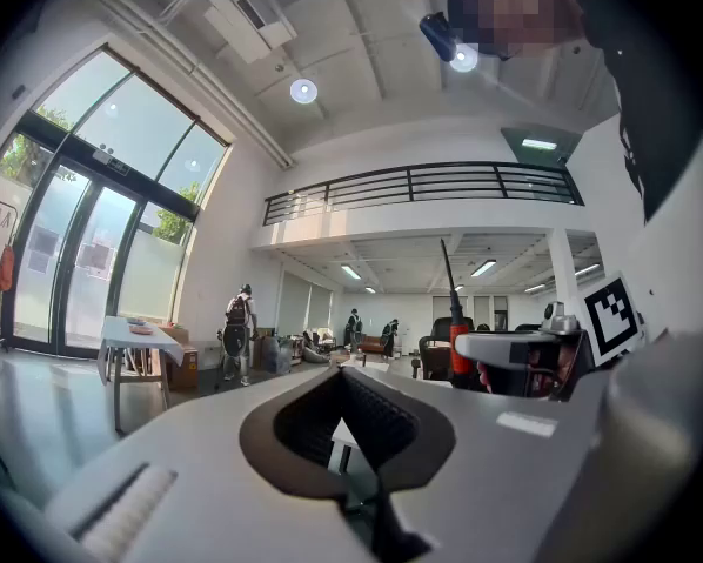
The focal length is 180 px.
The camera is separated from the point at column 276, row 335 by 4.3m.
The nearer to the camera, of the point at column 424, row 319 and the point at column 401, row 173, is the point at column 401, row 173.
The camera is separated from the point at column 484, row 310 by 6.1m.
